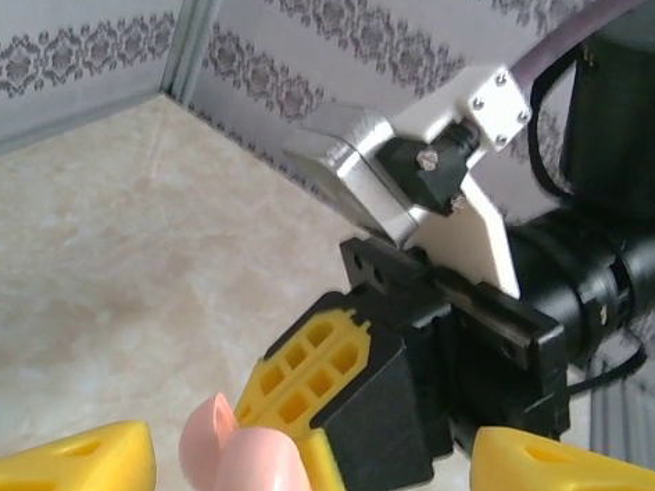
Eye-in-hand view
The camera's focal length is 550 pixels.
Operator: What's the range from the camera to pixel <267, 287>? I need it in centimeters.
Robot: I'd estimate 58.4 cm.
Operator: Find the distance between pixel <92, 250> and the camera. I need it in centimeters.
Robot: 51.8 cm or so.
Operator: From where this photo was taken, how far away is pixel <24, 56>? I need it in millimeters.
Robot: The camera is 558 mm from pixel <24, 56>.
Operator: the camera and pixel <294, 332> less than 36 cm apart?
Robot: Yes.
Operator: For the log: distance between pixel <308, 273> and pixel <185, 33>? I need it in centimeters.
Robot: Estimated: 40.6 cm.
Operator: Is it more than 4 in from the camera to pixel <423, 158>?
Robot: Yes.
